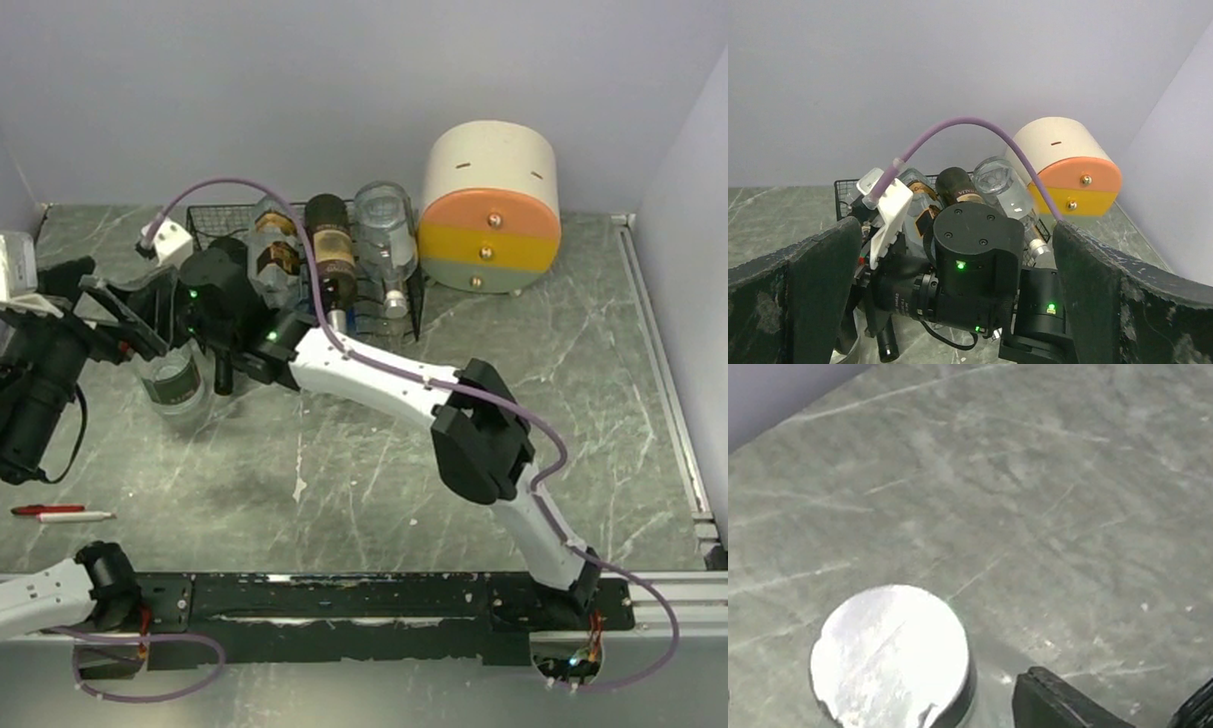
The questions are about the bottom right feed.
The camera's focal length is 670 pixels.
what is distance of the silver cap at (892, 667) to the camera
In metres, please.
It's 0.128 metres away.
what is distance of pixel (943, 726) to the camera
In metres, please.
It's 0.129 metres away.
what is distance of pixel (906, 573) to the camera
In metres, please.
It's 0.405 metres away.
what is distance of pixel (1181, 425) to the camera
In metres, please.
It's 0.442 metres away.
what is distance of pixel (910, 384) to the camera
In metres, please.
It's 0.481 metres away.
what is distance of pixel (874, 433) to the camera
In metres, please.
It's 0.462 metres away.
